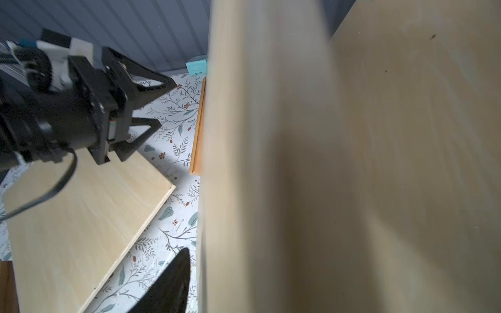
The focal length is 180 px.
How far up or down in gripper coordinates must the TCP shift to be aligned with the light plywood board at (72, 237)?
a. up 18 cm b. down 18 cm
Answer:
b
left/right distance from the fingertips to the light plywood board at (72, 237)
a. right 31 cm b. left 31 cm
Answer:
b
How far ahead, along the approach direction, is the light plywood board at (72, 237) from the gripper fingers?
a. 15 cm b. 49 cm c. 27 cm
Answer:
a
